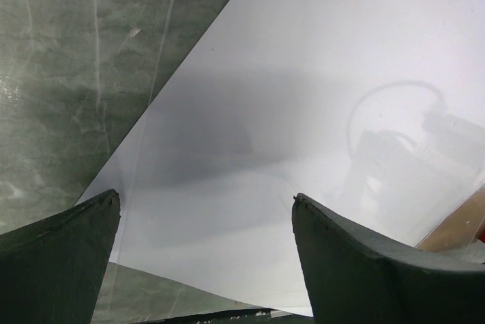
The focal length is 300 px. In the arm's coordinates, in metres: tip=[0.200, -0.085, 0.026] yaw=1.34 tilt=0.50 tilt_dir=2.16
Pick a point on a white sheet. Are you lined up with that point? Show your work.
White sheet: at (235, 143)
Where the gripper would land: (194, 175)
Gap right in the picture ≈ 0.025 m
Gap up in the picture ≈ 0.017 m
Picture right, in the arm's axes = (cos(yaw), sin(yaw)) = (cos(1.34), sin(1.34)) = (0.229, 0.973)
Picture up, in the arm's axes = (-sin(yaw), cos(yaw)) = (-0.973, 0.229)
Move = gap right * picture right + gap up * picture up = 0.025 * (0.229, 0.973) + 0.017 * (-0.973, 0.229) = (-0.011, 0.028) m
New position = tip + move = (0.200, -0.085) + (-0.011, 0.028) = (0.189, -0.057) m
Distance to move = sqrt((-0.011)^2 + 0.028^2) = 0.030 m
Lined up (within 0.02 m)? 0.030 >= 0.02, so no
